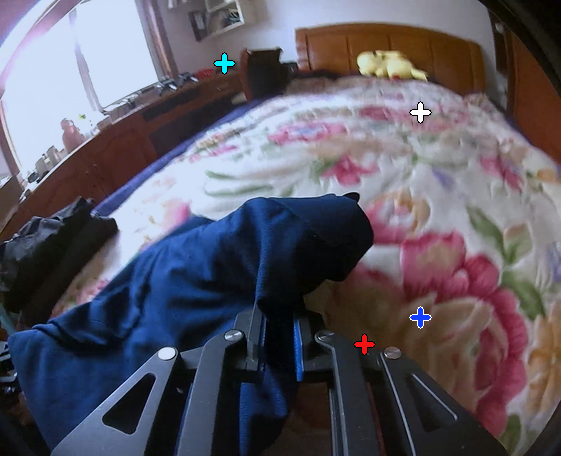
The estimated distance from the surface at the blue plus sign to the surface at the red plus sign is 5.5 centimeters.
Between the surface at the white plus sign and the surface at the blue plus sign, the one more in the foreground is the surface at the blue plus sign.
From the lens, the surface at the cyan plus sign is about 146.4 centimeters away.
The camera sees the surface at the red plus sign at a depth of 14.8 centimeters.
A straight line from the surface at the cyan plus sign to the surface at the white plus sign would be 183.5 centimeters long.
